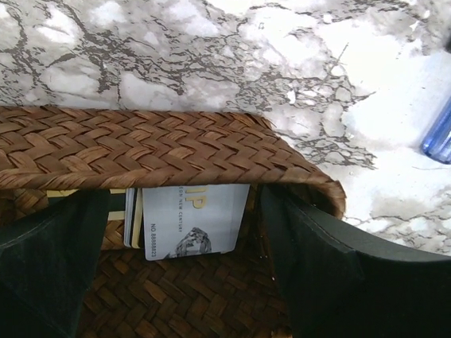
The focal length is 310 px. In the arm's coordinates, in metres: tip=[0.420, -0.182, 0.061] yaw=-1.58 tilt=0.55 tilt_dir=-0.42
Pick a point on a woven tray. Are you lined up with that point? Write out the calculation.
Woven tray: at (11, 154)
Where the gripper would land: (171, 157)
Error right in the picture ~ -0.064 m
Error up in the picture ~ 0.031 m
Picture right, in the arm's axes = (cos(yaw), sin(yaw)) = (cos(-1.58), sin(-1.58)) = (-0.009, -1.000)
Picture up, in the arm's axes = (-sin(yaw), cos(yaw)) = (1.000, -0.009)
Move = error right * picture right + error up * picture up = -0.064 * (-0.009, -1.000) + 0.031 * (1.000, -0.009) = (0.032, 0.064) m
New position = tip + move = (0.420, -0.182) + (0.032, 0.064) = (0.452, -0.118) m
Distance to move = sqrt(0.032**2 + 0.064**2) = 0.072 m
Lined up (within 0.02 m)? 0.072 >= 0.02, so no
